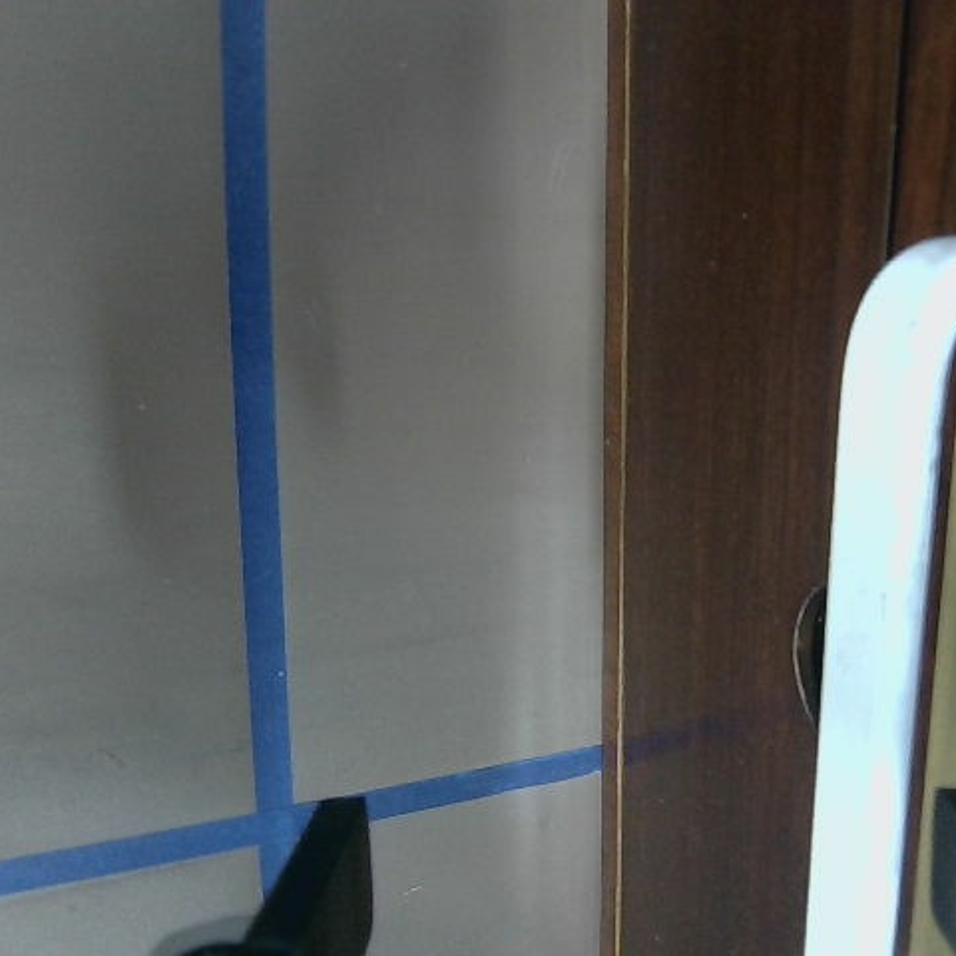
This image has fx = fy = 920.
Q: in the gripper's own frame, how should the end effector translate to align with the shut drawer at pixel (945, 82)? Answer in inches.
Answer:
right 1.9 inches; up 4.9 inches
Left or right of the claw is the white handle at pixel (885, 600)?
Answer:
right
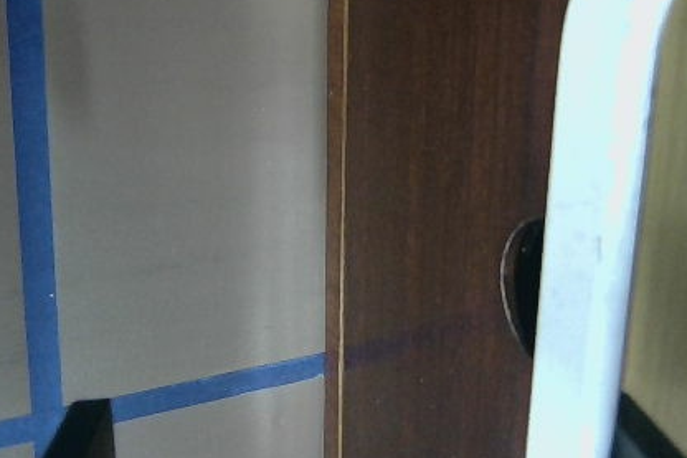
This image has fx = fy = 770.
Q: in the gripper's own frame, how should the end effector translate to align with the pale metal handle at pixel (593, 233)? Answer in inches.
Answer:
right 1.4 inches; up 1.8 inches
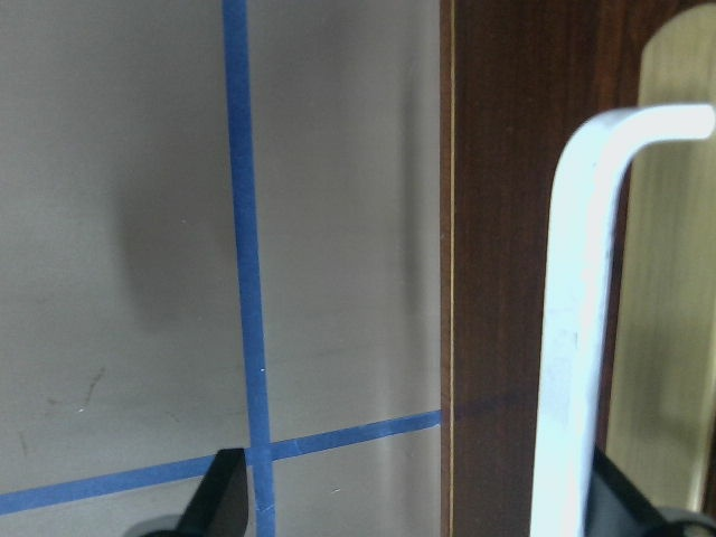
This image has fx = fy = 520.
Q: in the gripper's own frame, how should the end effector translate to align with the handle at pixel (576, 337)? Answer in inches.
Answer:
right 1.5 inches; up 1.8 inches
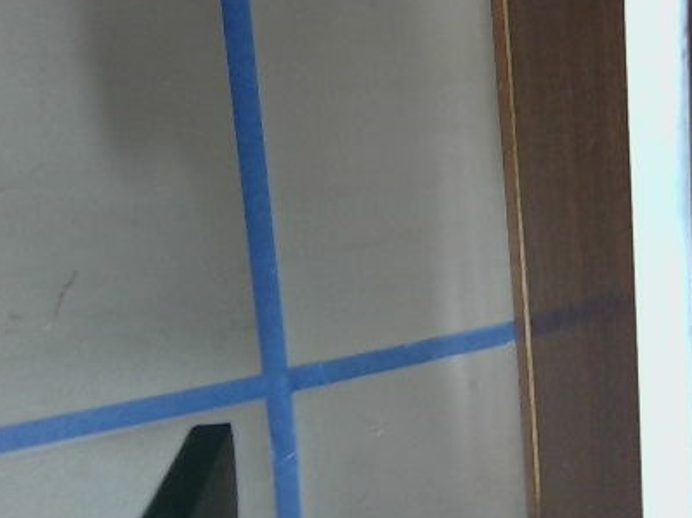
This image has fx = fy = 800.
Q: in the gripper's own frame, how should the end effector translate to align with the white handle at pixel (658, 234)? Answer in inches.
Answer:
right 1.6 inches; up 1.5 inches
